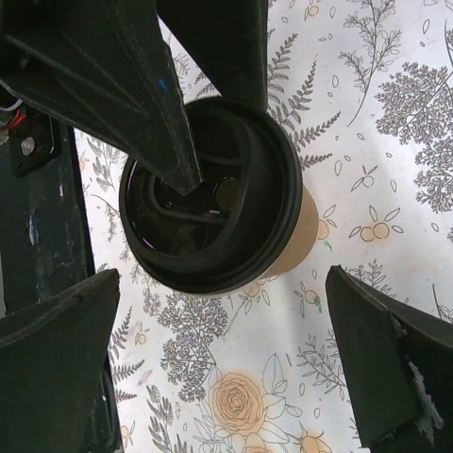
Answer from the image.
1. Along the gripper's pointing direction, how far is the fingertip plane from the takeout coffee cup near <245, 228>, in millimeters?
8 mm
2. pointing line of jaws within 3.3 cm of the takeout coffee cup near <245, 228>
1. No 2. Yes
2
